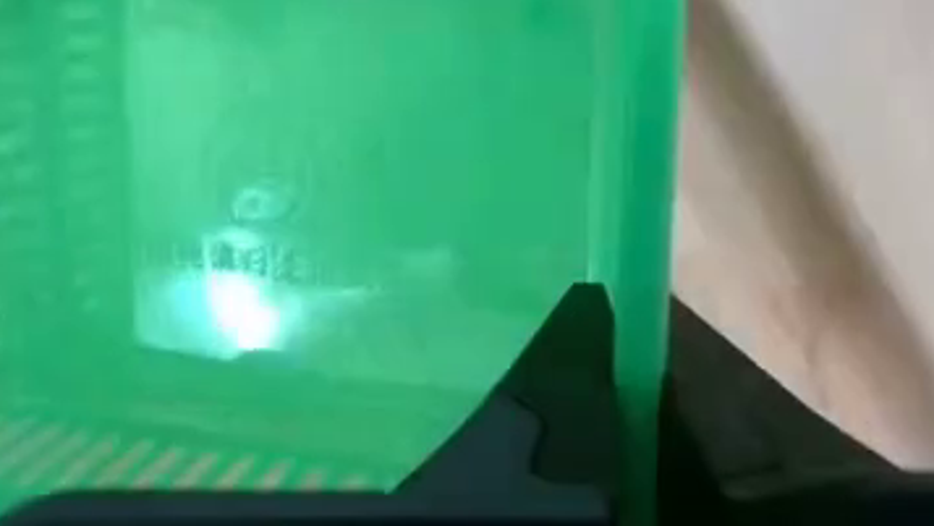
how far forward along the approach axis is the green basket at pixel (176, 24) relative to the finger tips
9.7 centimetres.
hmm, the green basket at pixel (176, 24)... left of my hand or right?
Left.
